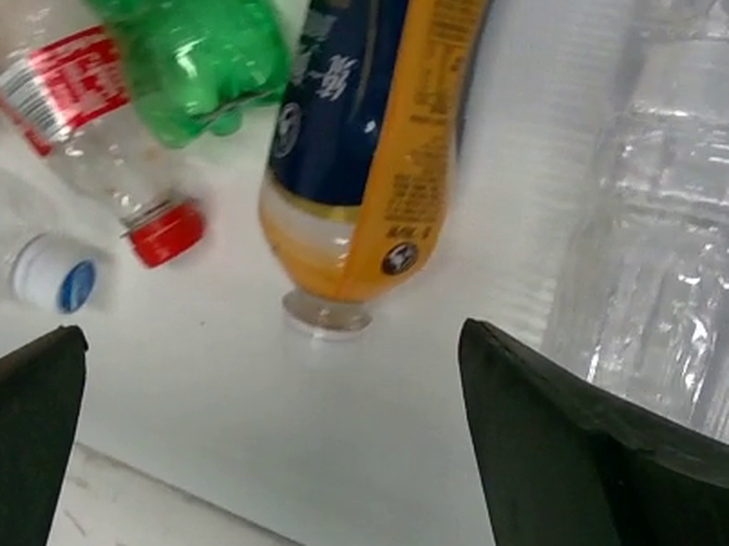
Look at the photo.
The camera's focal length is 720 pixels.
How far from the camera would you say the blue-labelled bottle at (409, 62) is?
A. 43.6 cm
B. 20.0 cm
B
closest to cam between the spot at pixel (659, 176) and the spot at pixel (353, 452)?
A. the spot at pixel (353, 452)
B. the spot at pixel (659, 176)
B
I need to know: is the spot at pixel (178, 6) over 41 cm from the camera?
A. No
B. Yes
A
